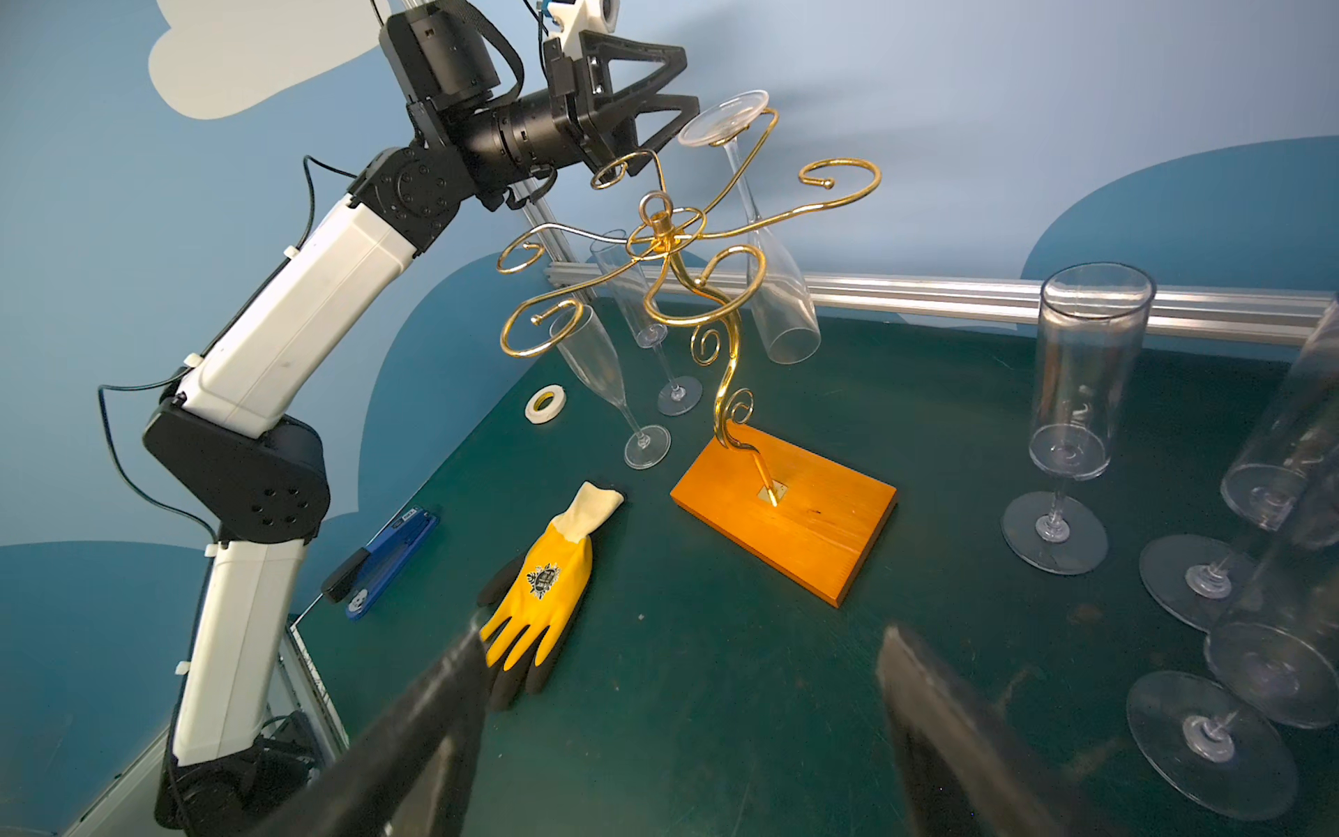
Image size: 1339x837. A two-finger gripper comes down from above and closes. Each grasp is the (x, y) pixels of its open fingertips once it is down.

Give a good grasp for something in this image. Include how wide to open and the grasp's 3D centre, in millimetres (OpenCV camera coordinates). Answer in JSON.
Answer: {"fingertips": [[710, 372], [750, 320]], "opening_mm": 63, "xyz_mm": [50, -36, 396]}

